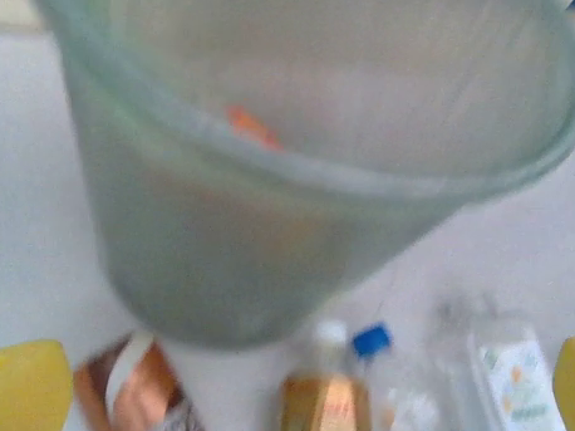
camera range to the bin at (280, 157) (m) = 0.144
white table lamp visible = false
